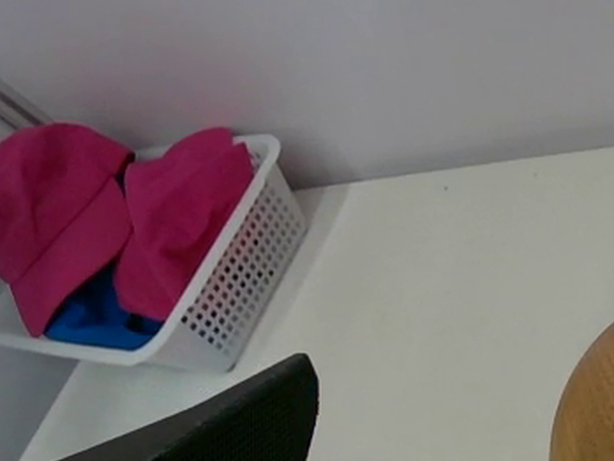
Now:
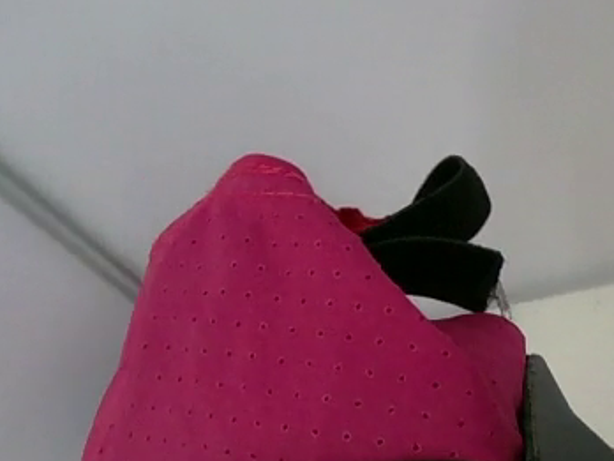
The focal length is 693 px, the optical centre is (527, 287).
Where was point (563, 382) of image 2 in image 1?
[491, 265]
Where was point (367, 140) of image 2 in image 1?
out of view
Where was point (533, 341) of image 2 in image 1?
[464, 216]
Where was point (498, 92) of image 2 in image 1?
out of view
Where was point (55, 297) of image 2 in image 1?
out of view
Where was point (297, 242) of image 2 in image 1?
moved
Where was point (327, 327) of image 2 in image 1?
moved
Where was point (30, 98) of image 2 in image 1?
out of view
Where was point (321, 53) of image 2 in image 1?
out of view
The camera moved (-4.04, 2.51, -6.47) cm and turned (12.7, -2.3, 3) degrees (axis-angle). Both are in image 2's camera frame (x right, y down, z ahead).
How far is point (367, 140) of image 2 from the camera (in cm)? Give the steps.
In image 1: out of view, so can't triangulate
Depth by eye ≈ 67.6 cm
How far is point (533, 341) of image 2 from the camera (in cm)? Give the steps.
In image 1: (464, 216)
Lens distortion: small
With the camera's turn undone = (464, 216) rotated by (-12.7, 2.3, -3) degrees = (492, 373)
Parallax in x = 492 − 533 = -41 px
Pixels from centre = 492 − 527 = -35 px
Depth = (focal length × move right − pixels from centre × move ahead) / parallax = (693 × (-4.04) − (-35) × (-6.47)) / (-41) = (-2799.72 − 226.45) / (-41) = -3026.17 / (-41) = 73.8 cm
